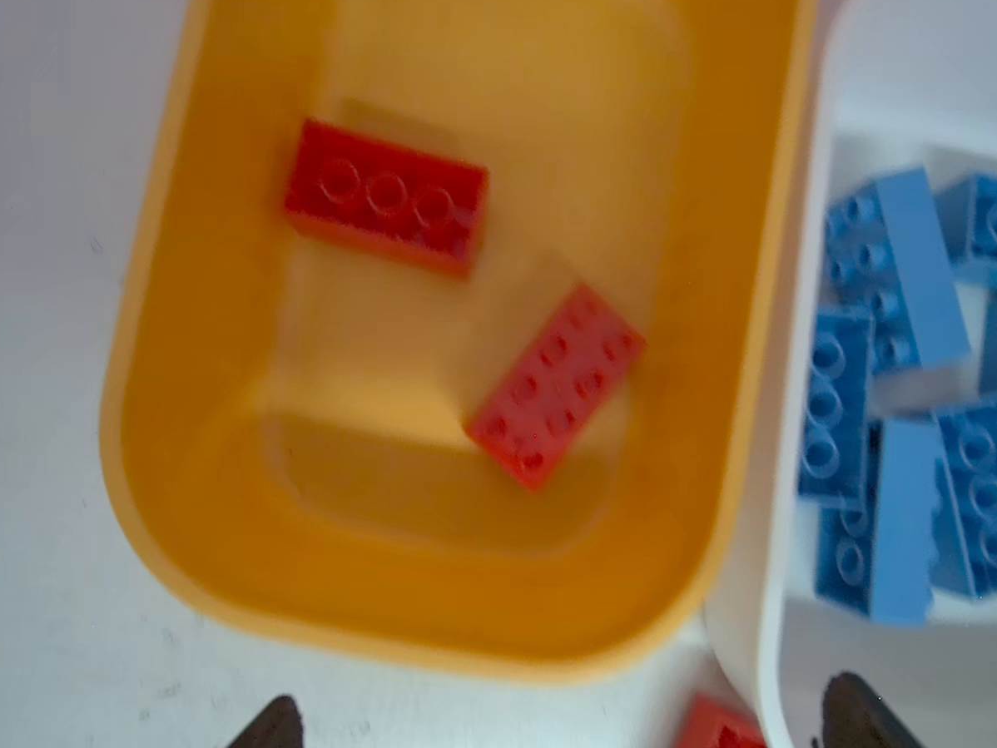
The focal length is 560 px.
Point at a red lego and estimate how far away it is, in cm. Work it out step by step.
Pixel: (379, 198)
Endpoints: (292, 172), (481, 225)
Apparent size = √((481 − 292)² + (225 − 172)²) = 196 px
True size ≈ 6.4 cm
Distance from the camera = focal length × true size ÷ apparent size = 560 × 6.4 ÷ 196 = 18.3 cm
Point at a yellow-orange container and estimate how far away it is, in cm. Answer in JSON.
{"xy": [579, 56], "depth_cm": 21.7}
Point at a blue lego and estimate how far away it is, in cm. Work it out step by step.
Pixel: (890, 274)
Endpoints: (866, 183), (915, 368)
Apparent size = √((915 − 866)² + (368 − 183)²) = 191 px
True size ≈ 6.2 cm
Distance from the camera = focal length × true size ÷ apparent size = 560 × 6.2 ÷ 191 = 18.2 cm
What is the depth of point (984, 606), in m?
0.219
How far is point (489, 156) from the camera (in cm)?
21.3
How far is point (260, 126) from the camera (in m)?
0.176
